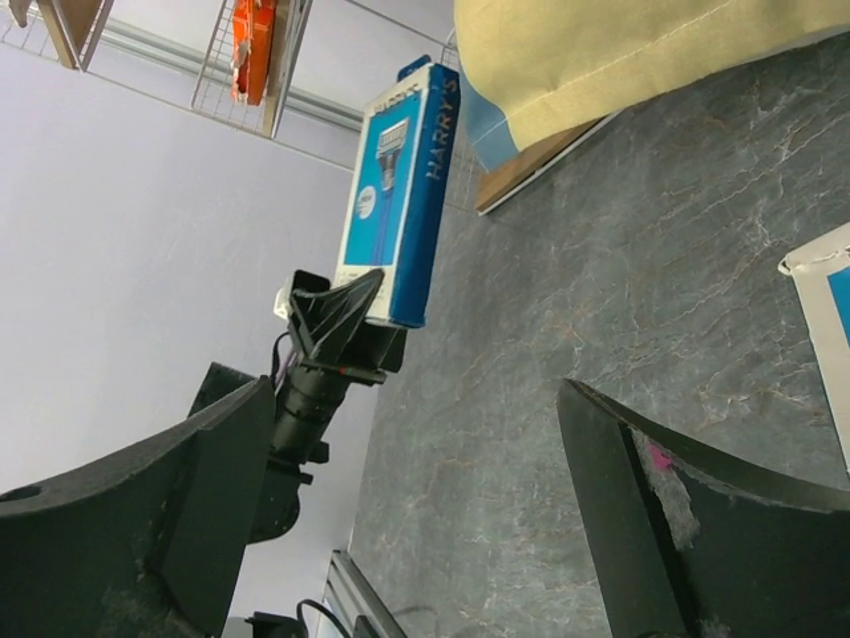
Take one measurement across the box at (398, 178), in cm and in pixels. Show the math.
Physical size ≈ 20.3 cm
Opposite edges: (375, 322), (418, 62)
Size in the image = √((418 - 375)² + (322 - 62)²) = 264 px
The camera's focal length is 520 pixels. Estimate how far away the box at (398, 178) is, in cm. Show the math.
Depth = focal length · physical size / size in the image = 520 · 20.3 / 264 = 40.0 cm
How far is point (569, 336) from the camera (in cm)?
38.3
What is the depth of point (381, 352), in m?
0.431
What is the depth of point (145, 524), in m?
0.080
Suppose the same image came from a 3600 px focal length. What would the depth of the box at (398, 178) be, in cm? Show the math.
Depth = focal length · physical size / size in the image = 3600 · 20.3 / 264 = 276.8 cm
